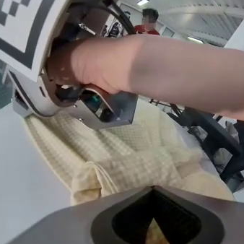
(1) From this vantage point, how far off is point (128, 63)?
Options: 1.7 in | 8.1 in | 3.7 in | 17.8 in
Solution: 3.7 in
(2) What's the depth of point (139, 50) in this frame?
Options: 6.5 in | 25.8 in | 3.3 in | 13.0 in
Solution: 3.3 in
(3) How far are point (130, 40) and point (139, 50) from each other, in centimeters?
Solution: 1.4 cm
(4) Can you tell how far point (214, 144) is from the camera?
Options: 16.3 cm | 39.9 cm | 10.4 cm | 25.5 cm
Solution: 25.5 cm
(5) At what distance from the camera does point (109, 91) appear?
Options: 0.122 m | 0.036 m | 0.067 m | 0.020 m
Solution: 0.122 m
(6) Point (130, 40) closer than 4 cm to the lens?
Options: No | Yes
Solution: No
